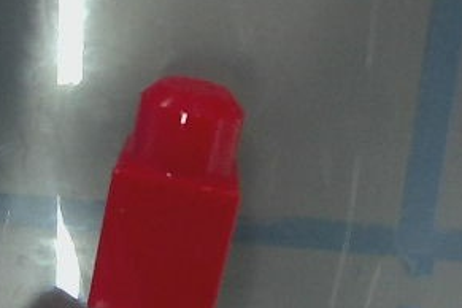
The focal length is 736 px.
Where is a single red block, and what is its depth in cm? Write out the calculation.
Position in the image: (167, 213)
Edges: (110, 187), (237, 214)
Size in pixels = √((237 - 110)² + (214 - 187)²) = 130 px
Real size ≈ 3.1 cm
Depth = focal length × real size / size in pixels = 736 × 3.1 / 130 = 17.6 cm
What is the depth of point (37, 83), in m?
0.21
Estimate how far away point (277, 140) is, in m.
0.21
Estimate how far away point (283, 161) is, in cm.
20.9
